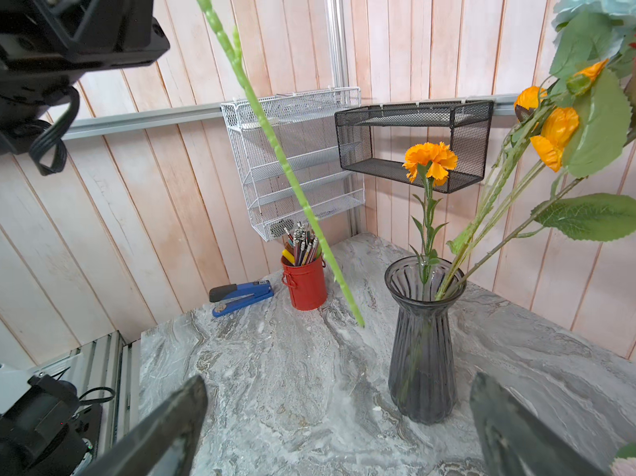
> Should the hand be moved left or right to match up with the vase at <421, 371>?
right
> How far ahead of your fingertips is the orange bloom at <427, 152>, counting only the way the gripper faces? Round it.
about 32 cm
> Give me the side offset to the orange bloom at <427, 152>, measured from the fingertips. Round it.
right: 11 cm
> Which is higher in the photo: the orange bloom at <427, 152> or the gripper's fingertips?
the orange bloom at <427, 152>
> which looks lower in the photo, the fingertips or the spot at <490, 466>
the spot at <490, 466>
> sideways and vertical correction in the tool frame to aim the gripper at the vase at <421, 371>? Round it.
right: 10 cm; down: 21 cm
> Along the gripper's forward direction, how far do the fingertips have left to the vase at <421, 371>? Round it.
about 18 cm
